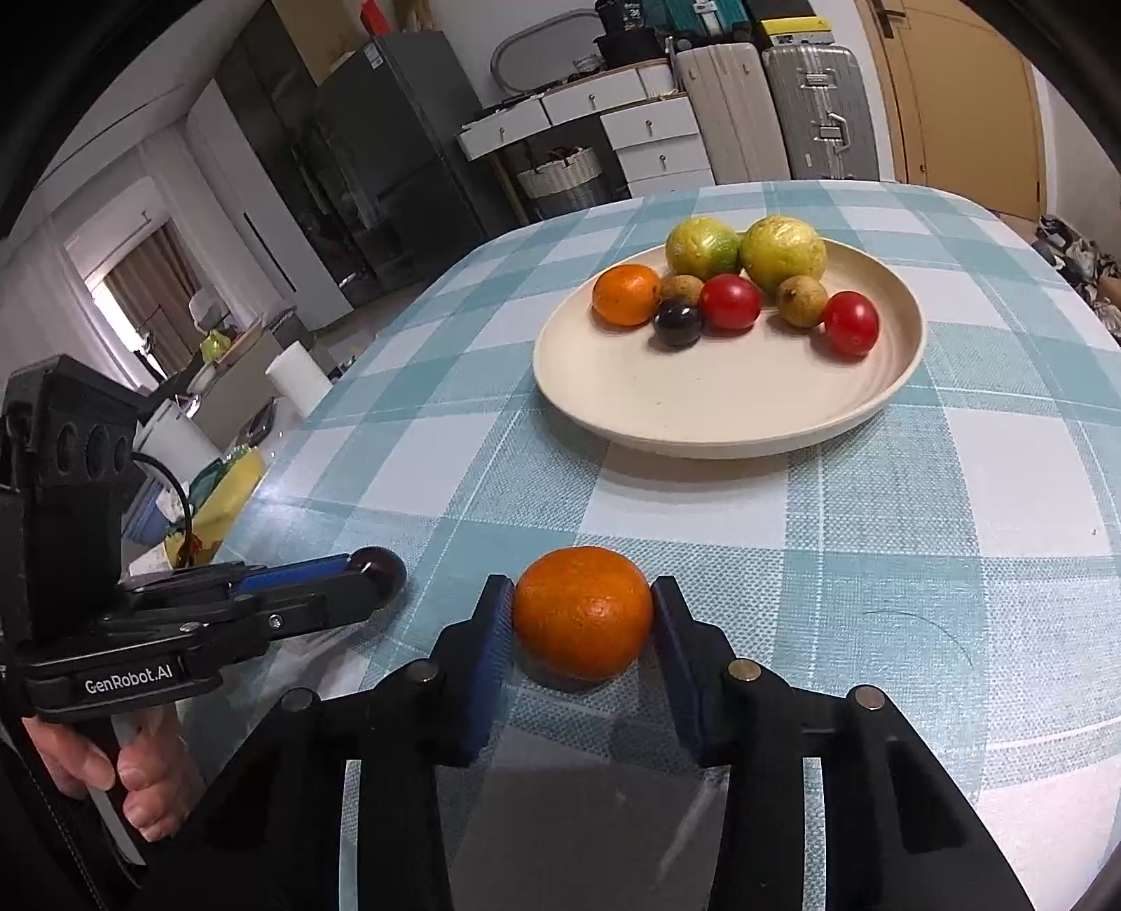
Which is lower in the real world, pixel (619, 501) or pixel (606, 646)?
pixel (619, 501)
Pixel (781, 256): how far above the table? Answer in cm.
3.7 centimetres
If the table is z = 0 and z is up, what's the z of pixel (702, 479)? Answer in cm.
0.0 centimetres
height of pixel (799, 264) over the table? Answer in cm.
3.2 centimetres
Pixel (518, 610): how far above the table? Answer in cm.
3.3 centimetres
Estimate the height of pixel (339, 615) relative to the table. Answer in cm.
3.4 centimetres
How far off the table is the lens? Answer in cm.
12.7 centimetres
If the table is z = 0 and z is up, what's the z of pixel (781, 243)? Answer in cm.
4.3 centimetres
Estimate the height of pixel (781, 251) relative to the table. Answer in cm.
3.9 centimetres
